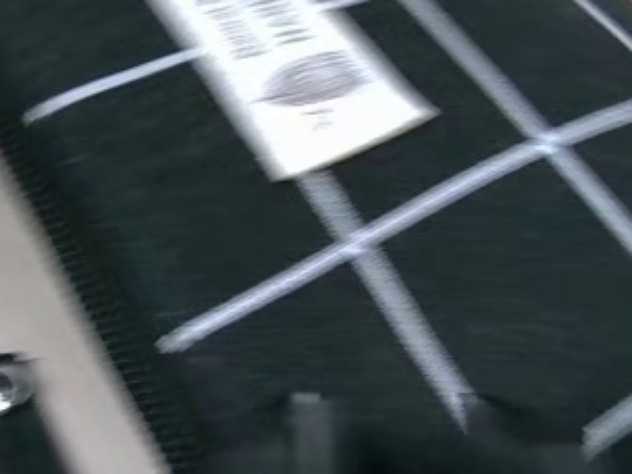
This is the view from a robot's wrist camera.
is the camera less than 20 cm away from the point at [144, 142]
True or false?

True.

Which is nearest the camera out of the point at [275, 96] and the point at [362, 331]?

The point at [362, 331].

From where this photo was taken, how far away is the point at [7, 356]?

~11.5 cm.

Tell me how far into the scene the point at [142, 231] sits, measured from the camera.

~10.5 cm.

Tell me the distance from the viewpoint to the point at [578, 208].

~11.6 cm.

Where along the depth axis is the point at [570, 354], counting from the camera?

~10.2 cm.

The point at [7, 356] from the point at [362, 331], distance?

~5.2 cm.

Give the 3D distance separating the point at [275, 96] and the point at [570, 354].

~5.4 cm.

